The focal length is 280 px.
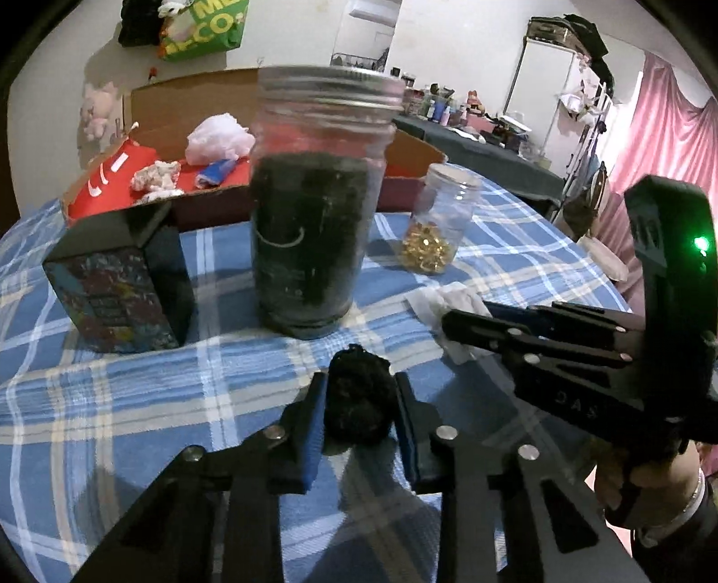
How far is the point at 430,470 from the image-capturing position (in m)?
0.063

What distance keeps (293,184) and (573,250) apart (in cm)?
42.1

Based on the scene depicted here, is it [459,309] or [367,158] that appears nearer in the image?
[367,158]

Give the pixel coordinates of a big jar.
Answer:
(313, 214)

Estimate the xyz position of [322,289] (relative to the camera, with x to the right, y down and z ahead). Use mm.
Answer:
(-17, -1, 125)

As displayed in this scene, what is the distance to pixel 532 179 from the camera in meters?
1.114

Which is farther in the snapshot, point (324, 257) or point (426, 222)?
point (426, 222)

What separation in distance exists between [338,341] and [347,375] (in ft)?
0.128

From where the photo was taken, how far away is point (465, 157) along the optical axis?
2.844 feet

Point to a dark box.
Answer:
(114,286)

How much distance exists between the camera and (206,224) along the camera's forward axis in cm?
18.7

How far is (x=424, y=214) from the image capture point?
0.188 metres

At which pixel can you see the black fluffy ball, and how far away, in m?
(358, 399), 0.103 m

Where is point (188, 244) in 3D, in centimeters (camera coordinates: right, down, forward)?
(-12.4, -3.7, 17.4)

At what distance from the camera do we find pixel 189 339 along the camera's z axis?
0.127 meters

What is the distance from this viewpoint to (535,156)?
1.159 metres

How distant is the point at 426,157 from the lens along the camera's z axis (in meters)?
0.273

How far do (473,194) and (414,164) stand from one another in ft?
0.477

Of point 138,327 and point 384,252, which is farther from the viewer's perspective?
point 384,252

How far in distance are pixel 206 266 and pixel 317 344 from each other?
97 millimetres
